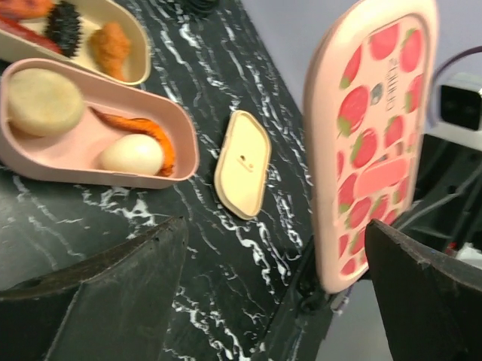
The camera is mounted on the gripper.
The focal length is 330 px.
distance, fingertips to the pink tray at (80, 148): 263 mm
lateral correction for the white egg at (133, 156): Left
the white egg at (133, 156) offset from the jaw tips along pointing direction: 144 mm
